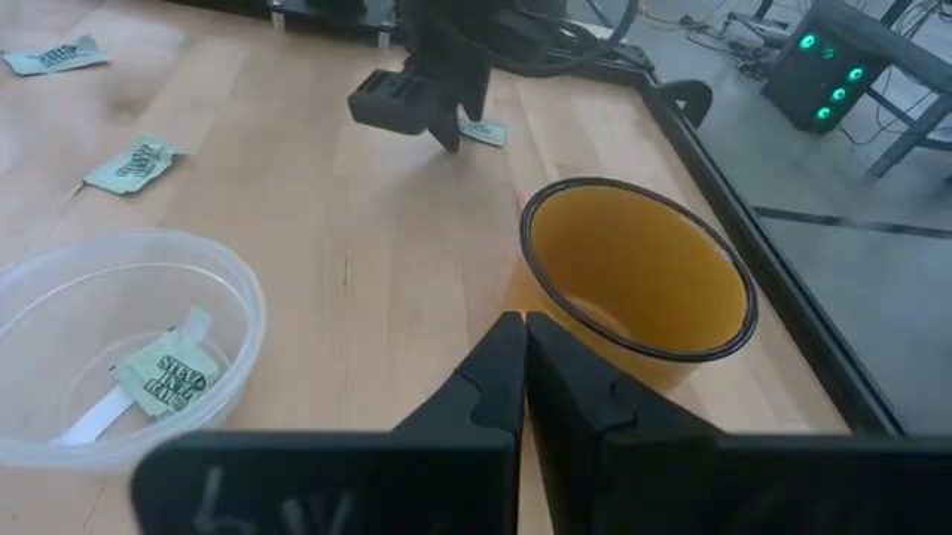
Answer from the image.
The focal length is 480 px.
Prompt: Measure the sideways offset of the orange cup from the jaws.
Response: Close to 0.083 metres right.

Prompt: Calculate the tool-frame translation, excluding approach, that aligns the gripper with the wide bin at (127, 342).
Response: Aligning the claw with the wide bin at (127, 342) in the gripper frame takes 0.179 metres left and 0.058 metres down.

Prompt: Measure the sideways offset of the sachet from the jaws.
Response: Close to 0.150 metres left.

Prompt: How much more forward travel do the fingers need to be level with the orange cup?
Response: 0.160 metres from the fingertips.

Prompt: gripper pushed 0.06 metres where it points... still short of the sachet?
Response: Yes

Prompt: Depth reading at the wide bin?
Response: It's 0.230 metres away.

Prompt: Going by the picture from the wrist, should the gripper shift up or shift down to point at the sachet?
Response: It has to go down to point at the sachet.

